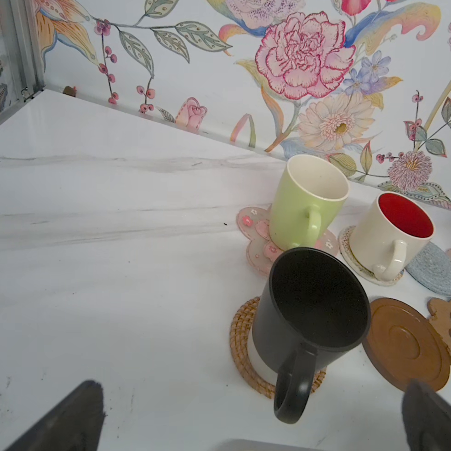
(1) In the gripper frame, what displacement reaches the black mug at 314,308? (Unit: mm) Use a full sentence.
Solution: The TCP reaches the black mug at 314,308 after a tool-frame translation of 62 mm right, 116 mm down and 173 mm forward.
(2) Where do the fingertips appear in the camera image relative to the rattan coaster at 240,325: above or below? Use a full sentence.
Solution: In the camera image, the fingertips are below the rattan coaster at 240,325.
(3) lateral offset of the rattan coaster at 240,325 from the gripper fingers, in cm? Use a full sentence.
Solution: Lining my fingers up with the rattan coaster at 240,325 takes a sideways move of 1.0 cm left.
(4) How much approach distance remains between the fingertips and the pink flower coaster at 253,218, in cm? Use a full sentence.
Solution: The gripper's remaining advance to be level with the pink flower coaster at 253,218 is 34.3 cm.
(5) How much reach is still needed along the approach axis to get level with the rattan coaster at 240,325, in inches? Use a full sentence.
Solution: The forward distance from the fingertips along the approach axis to the rattan coaster at 240,325 is 7.3 in.
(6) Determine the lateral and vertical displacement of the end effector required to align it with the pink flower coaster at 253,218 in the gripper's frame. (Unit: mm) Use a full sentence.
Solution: The alignment correction needed for the pink flower coaster at 253,218 in the end effector's frame is 5 mm right and 107 mm down.
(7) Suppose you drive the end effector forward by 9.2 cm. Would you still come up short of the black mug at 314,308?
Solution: Yes.
